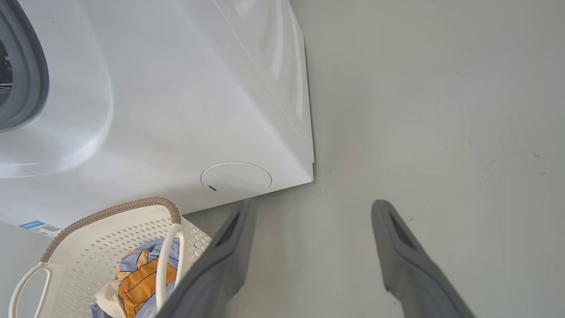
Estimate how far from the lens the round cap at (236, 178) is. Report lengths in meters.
0.454m.
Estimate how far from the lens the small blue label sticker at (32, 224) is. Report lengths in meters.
0.563m.
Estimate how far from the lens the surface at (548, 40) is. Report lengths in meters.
0.420m.
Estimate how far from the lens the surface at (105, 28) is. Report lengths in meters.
0.252m.
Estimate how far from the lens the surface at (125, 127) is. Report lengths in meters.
0.351m.
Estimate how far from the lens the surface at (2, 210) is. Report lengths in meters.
0.513m.
